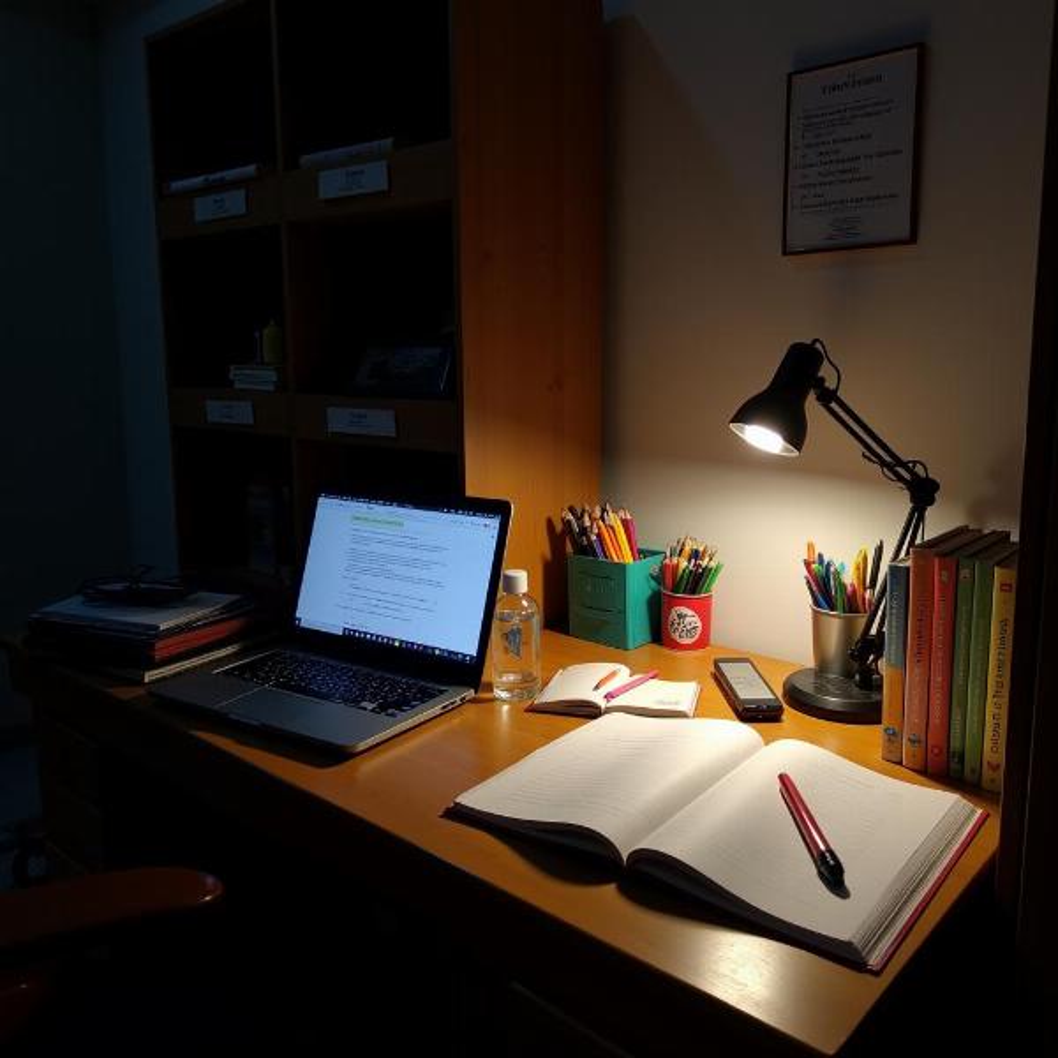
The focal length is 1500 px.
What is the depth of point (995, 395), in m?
1.462
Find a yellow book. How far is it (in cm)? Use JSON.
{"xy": [998, 674], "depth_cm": 126.9}
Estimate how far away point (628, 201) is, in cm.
174.3
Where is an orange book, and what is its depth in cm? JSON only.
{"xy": [923, 639], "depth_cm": 132.0}
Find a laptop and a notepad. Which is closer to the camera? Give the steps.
Laptop: pixel (371, 625), depth ≈ 160.9 cm
Notepad: pixel (741, 822), depth ≈ 119.5 cm
Compare the depths: 119.5 < 160.9
Closer to the camera: notepad
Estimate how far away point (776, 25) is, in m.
1.567
